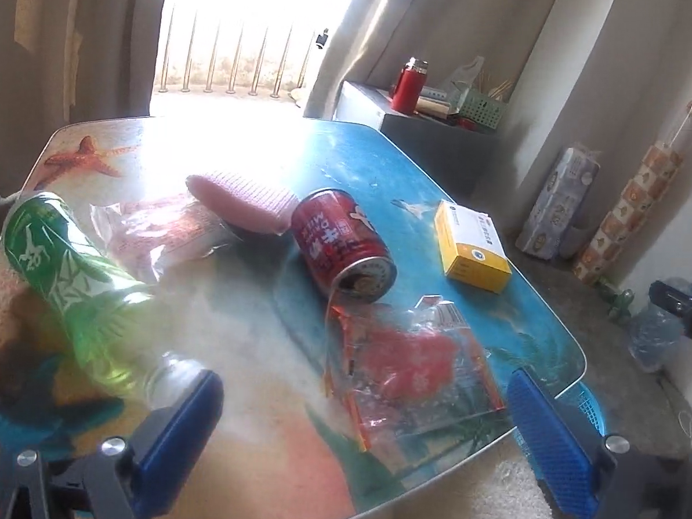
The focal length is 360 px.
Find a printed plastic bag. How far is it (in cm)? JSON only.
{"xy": [147, 236], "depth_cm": 25.2}
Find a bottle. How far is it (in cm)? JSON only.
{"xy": [114, 322], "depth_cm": 15.4}
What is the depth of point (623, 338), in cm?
129.6
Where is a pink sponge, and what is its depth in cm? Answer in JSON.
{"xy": [253, 204], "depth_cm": 29.5}
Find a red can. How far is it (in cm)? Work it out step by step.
Pixel: (343, 249)
Edges: (308, 265), (375, 230)
Span in the image = √((375 − 308)² + (265 − 230)²) = 76 px
Real span ≈ 6.0 cm
Distance from the camera = focal length × real span ÷ span in the image = 360 × 6.0 ÷ 76 = 28.4 cm
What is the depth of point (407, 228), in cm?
42.3
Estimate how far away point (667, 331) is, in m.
1.09
